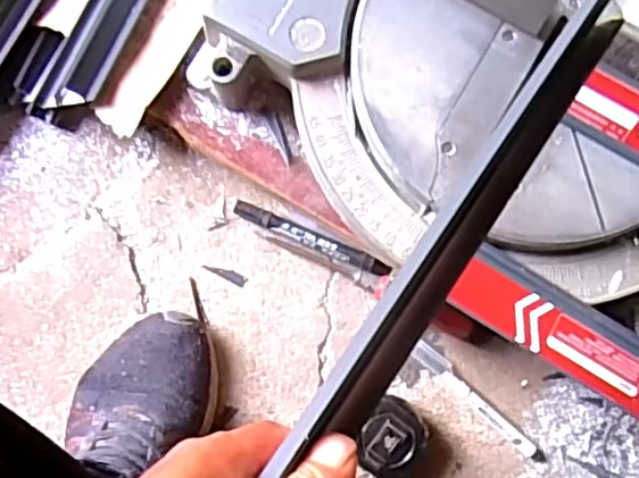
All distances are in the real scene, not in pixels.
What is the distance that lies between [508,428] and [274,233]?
0.852 feet

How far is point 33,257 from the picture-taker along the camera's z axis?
0.621 metres

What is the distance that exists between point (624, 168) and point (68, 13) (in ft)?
1.520

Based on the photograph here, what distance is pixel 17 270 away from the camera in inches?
24.43

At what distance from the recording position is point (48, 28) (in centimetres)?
60.4

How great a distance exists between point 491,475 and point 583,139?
0.294m

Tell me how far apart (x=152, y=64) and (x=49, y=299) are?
0.723 ft

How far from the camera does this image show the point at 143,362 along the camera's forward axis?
575mm

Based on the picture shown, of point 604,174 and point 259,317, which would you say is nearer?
point 604,174

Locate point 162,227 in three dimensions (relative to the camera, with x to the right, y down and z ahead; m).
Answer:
(-0.138, -0.010, 0.625)

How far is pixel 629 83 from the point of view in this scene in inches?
19.85

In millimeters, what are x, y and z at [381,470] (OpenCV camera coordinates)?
(49, 186, 573)

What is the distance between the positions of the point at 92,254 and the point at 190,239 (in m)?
0.086

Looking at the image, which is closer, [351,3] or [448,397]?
[351,3]

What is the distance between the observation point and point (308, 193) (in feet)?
1.954

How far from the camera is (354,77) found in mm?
541

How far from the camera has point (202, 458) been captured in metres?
0.260

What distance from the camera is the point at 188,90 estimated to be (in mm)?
601

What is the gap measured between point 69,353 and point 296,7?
1.134 ft

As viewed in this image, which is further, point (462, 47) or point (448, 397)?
point (448, 397)

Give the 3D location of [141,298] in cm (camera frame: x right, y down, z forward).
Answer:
(-15.5, 5.1, 62.0)
